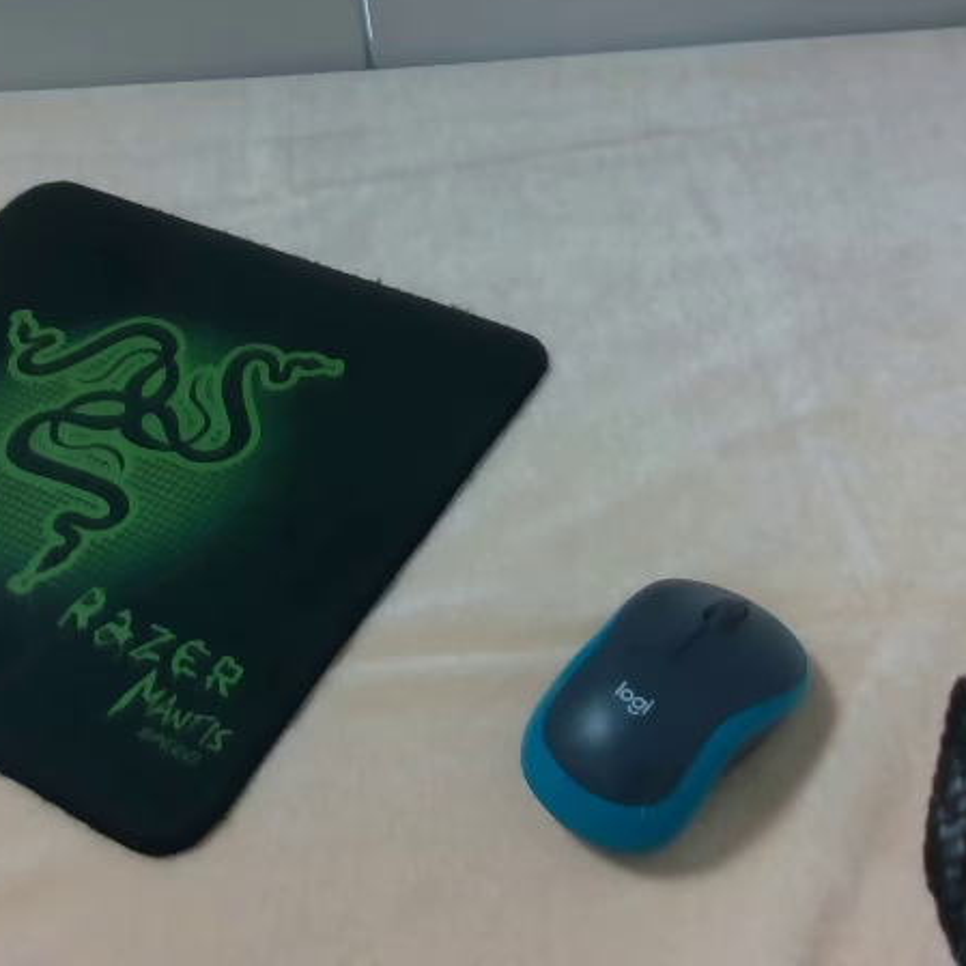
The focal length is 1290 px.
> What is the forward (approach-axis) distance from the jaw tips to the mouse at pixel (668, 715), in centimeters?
21.1cm
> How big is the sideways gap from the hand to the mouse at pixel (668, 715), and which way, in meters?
Right by 0.077m
